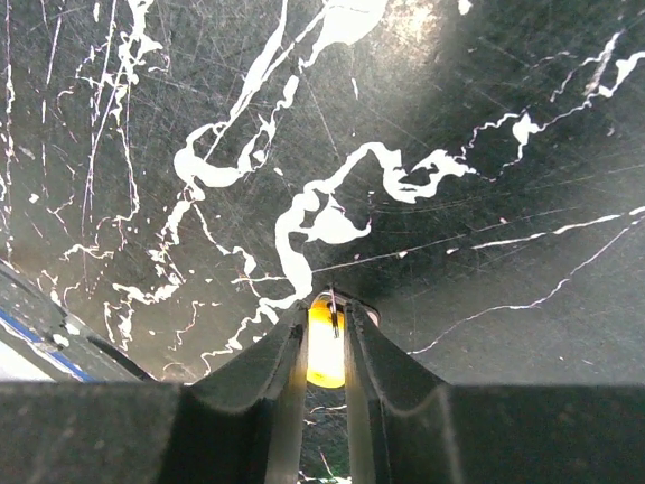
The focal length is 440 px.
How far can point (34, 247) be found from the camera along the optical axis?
23.5 centimetres

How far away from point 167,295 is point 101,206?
4.9 centimetres

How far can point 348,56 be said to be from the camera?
0.101 m

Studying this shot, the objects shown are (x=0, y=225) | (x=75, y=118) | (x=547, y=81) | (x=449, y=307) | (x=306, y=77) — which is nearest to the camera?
(x=547, y=81)

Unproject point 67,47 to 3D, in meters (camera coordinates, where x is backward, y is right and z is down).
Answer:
(-0.138, -0.079, -0.060)

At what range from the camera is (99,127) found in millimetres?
154

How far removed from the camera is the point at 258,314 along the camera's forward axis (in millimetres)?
181

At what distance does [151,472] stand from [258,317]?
0.156 metres

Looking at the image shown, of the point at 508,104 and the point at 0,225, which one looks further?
the point at 0,225

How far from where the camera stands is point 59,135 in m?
0.166

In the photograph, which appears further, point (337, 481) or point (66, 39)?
point (337, 481)

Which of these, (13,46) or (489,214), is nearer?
(489,214)

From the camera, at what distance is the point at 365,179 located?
0.120 metres

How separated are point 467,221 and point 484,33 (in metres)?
0.045

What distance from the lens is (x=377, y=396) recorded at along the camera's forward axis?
7.0 centimetres

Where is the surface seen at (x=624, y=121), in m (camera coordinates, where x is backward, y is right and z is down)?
(-0.085, 0.060, -0.024)

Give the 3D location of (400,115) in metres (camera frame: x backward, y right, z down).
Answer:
(-0.105, 0.019, -0.030)

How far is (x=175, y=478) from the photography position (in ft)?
0.102

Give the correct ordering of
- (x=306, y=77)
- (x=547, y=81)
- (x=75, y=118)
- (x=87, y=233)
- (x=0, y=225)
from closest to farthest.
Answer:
(x=547, y=81)
(x=306, y=77)
(x=75, y=118)
(x=87, y=233)
(x=0, y=225)

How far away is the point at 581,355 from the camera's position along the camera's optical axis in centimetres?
12.3

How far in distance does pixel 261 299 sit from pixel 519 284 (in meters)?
0.096

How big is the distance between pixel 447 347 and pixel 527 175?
0.068 m

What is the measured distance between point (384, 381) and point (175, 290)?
143mm
